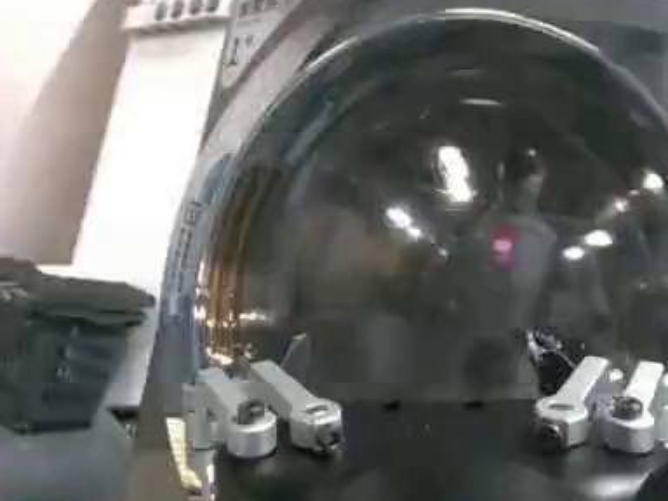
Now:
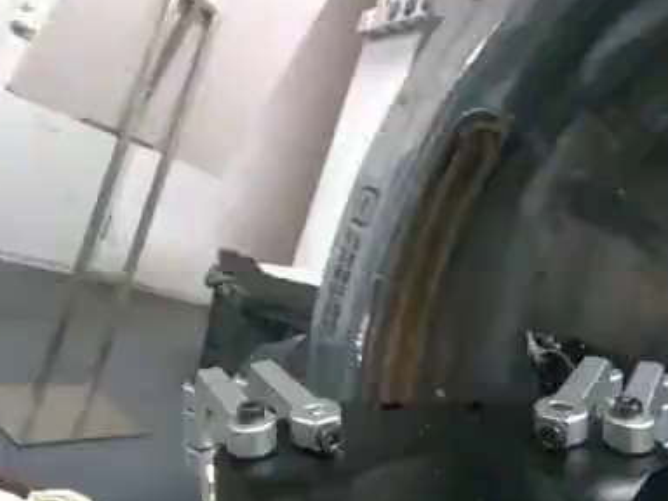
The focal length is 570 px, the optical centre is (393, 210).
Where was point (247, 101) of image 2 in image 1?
[13, 103]
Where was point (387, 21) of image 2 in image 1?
[154, 21]
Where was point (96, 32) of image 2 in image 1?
out of view
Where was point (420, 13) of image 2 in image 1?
[188, 16]
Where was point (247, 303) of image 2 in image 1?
[35, 305]
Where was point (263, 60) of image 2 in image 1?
[28, 61]
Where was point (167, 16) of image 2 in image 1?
out of view
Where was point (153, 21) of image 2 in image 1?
out of view
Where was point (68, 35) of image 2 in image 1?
out of view
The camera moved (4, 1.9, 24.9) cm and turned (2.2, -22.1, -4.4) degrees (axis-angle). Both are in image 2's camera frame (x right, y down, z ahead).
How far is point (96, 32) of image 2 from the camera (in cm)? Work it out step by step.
Same point in image 1: out of view, so can't triangulate
Estimated depth: about 125.1 cm
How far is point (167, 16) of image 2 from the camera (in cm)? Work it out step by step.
Same point in image 1: out of view, so can't triangulate
Estimated depth: about 131.7 cm
